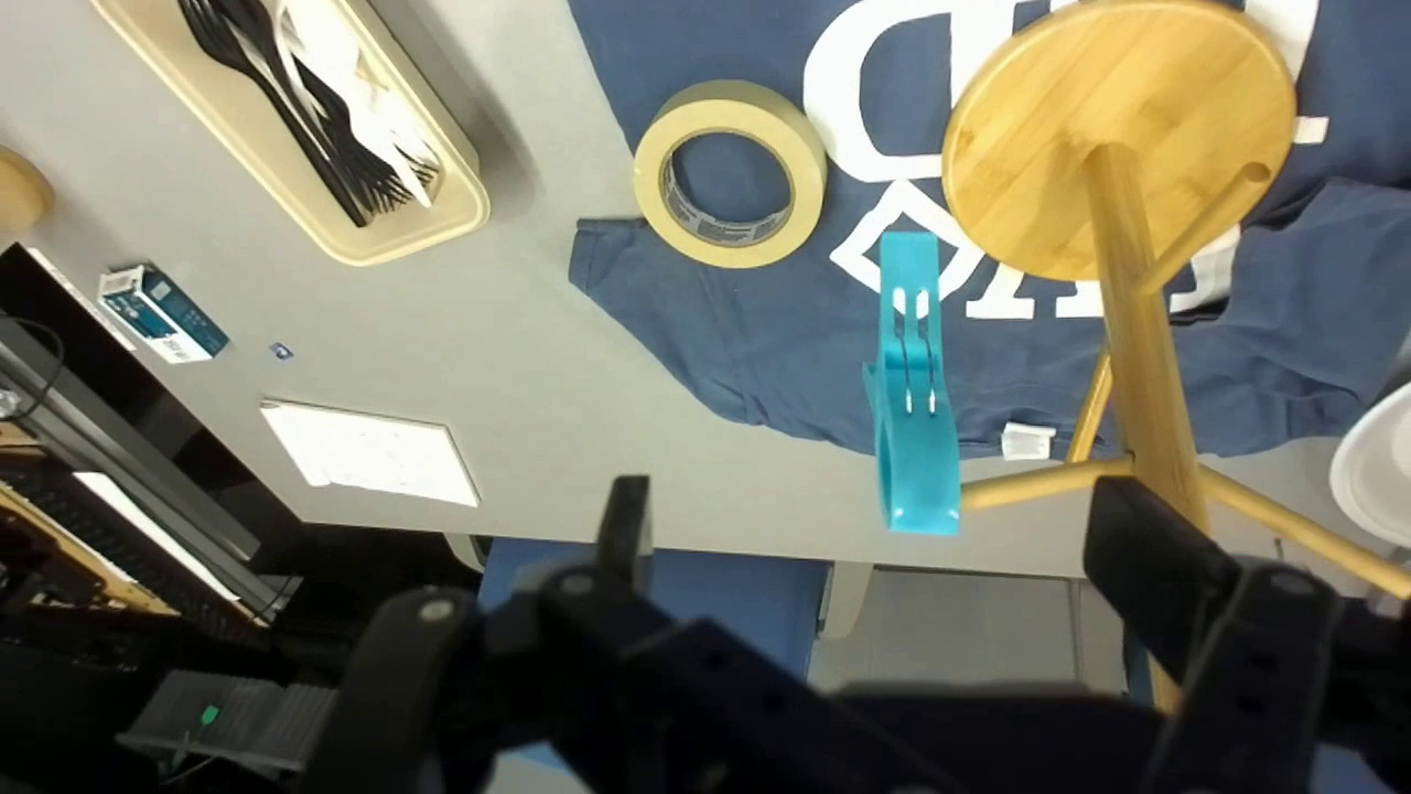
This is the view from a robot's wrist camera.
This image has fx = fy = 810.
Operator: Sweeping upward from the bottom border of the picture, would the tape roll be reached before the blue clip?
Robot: no
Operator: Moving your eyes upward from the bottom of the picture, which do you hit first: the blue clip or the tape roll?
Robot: the blue clip
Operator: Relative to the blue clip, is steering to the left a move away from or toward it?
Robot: away from
